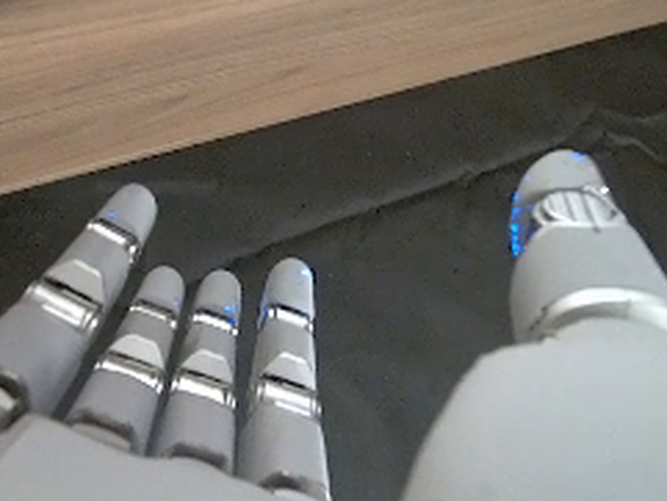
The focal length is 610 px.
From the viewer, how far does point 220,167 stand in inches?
18.89

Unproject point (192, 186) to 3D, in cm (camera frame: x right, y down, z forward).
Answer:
(-11.2, -4.5, 47.4)

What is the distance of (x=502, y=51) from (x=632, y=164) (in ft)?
0.454

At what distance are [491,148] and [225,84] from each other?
231 millimetres

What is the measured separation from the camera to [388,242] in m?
0.491

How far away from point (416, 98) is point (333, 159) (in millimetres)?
83

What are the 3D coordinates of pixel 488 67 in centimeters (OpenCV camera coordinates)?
(11.9, -13.3, 53.9)

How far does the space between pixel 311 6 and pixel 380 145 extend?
0.177 m

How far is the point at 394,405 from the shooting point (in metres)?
0.470

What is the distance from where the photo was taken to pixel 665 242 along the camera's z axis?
0.536 meters

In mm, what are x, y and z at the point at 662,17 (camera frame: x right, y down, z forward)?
(265, -174, 580)

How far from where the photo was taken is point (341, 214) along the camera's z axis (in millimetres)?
489

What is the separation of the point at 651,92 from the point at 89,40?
0.468 meters

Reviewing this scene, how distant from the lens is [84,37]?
0.289 m

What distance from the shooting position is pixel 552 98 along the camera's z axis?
1.785ft

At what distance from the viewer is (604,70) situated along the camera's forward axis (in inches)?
22.27

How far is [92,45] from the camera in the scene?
0.970ft
